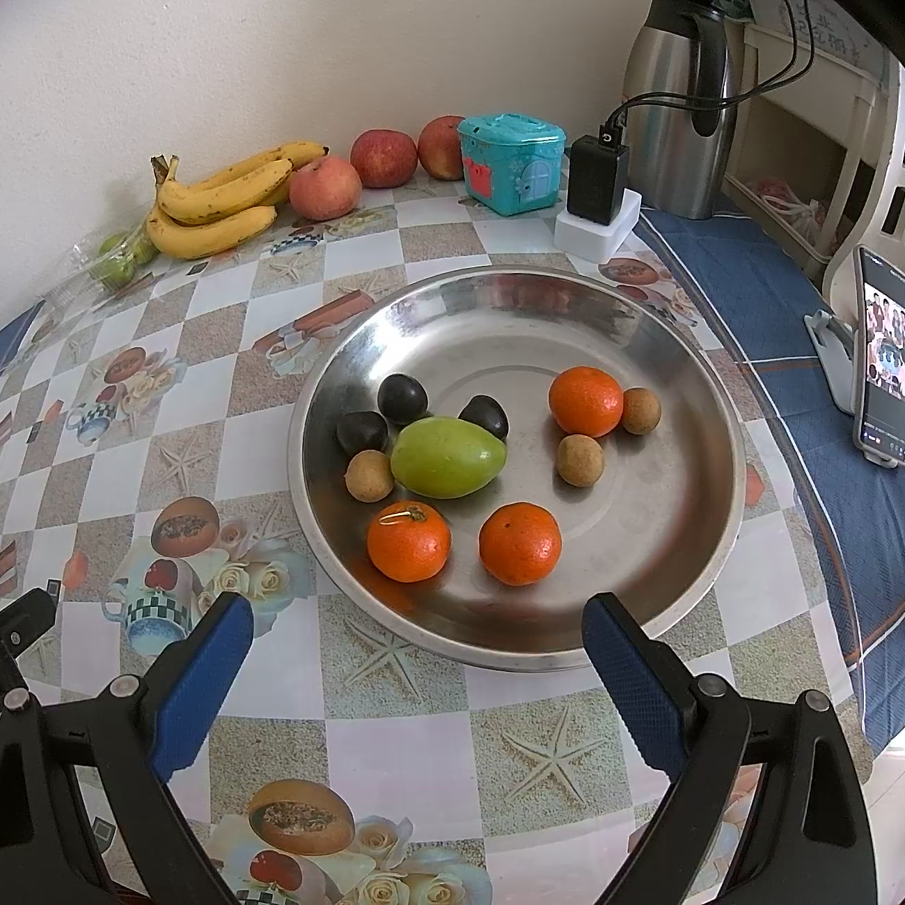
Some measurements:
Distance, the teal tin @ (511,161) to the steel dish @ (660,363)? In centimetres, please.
22.0
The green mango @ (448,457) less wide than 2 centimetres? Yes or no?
No
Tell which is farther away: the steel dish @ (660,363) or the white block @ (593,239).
white block
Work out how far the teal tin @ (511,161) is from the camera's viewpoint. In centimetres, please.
28.3
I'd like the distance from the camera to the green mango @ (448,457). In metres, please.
0.192
